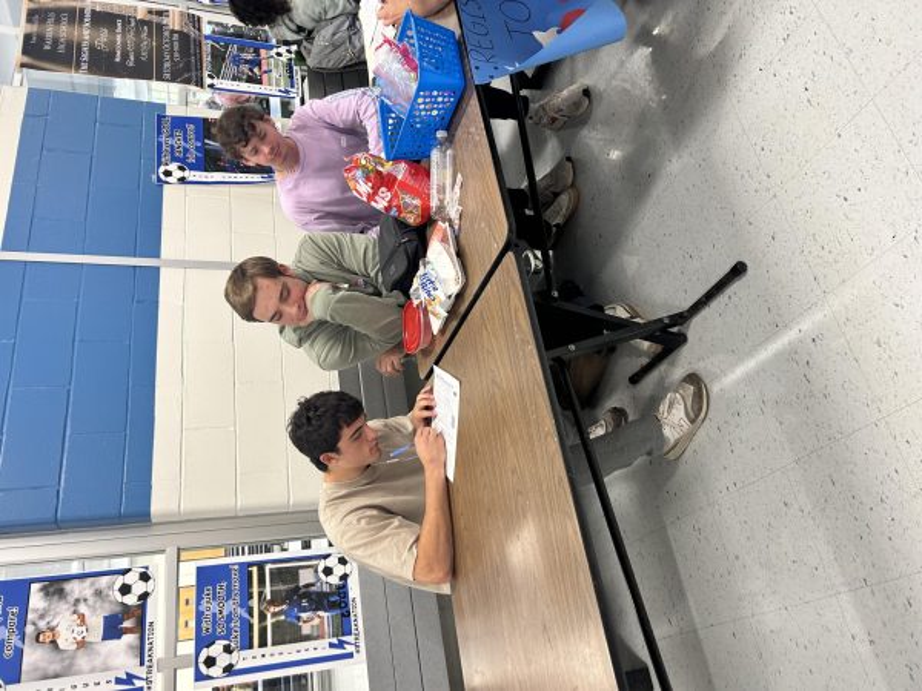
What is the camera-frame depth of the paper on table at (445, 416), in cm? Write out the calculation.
Edge pixels: (447, 372), (447, 479)
Physical size across the view ≈ 32.1 cm
Size in the image = 479 - 372 = 107 px
Focal length ≈ 580 px
Depth = focal length * physical size / size in the image = 580 * 32.1 / 107 = 174.0 cm
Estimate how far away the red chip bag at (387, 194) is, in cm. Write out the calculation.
Edge pixels: (343, 175), (430, 175)
Physical size across the view ≈ 26.4 cm
Size in the image = 430 - 343 = 87 px
Depth = focal length * physical size / size in the image = 580 * 26.4 / 87 = 176.0 cm
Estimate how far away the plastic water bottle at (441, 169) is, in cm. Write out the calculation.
Edge pixels: (441, 130), (443, 220)
Physical size across the view ≈ 27.4 cm
Size in the image = sqrt((443 - 441)^2 + (220 - 130)^2) = 90 px
Depth = focal length * physical size / size in the image = 580 * 27.4 / 90 = 176.6 cm
